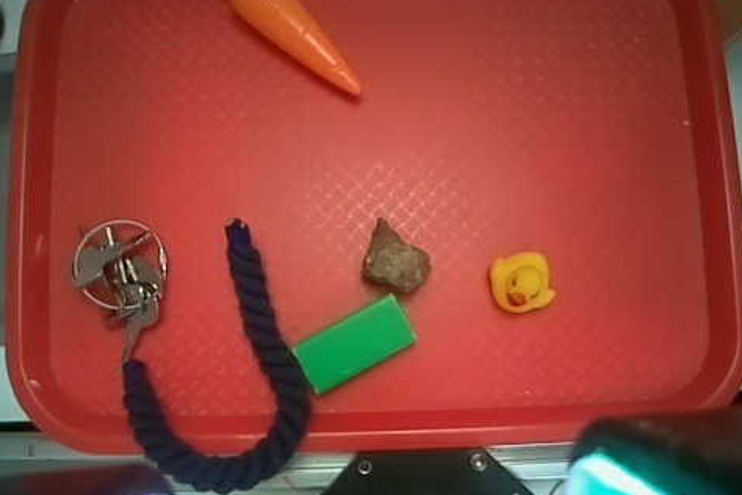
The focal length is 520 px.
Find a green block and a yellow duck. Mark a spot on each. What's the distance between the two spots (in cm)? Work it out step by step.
Green block: pixel (356, 345), depth ≈ 28.3 cm
Yellow duck: pixel (522, 282), depth ≈ 28.9 cm
Offset across the image ≈ 9.9 cm
Depth offset = 28.9 - 28.3 = 0.6 cm
Total distance = √(offset across the image² + depth offset²) = √(9.9² + 0.6²) = 9.9 cm
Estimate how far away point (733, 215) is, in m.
0.29
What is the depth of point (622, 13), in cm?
30.8
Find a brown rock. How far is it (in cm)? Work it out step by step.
Pixel: (396, 259)
Opposite edges: (368, 248), (431, 272)
Apparent size = √((431 - 368)² + (272 - 248)²) = 67 px
Real size ≈ 3.7 cm
Depth = focal length · real size / apparent size = 520 · 3.7 / 67 = 28.7 cm
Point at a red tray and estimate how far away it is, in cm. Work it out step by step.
Pixel: (692, 165)
Opposite edges: (11, 191), (739, 191)
Apparent size = 739 - 11 = 728 px
Real size ≈ 41.9 cm
Depth = focal length · real size / apparent size = 520 · 41.9 / 728 = 29.9 cm
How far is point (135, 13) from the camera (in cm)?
30.0
